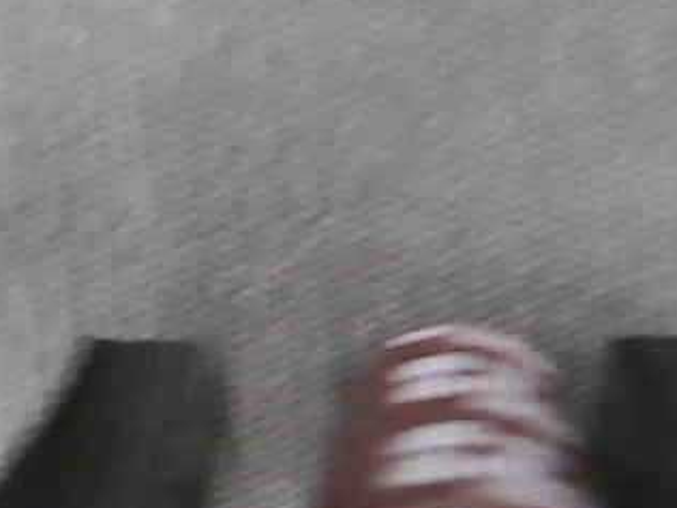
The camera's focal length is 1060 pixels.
Find out if the spot at (354,425) is farther than 20 centimetres from the camera no
Work out how far the spot at (491,33) is from the spot at (253,404). Write numbers in words. five centimetres
Checking: how far is the spot at (354,425) from the spot at (296,176)? Write numbers in words. three centimetres
Please report the distance between the lens and the spot at (528,166). Write numbers in words. twelve centimetres
Length of the straight line joining the spot at (425,472) and the spot at (502,434)? Write numbers in words. one centimetre
what depth is the spot at (425,472) at
Write numbers in words. ten centimetres
Quick one: depth of the spot at (296,176)? Write numbers in words. twelve centimetres
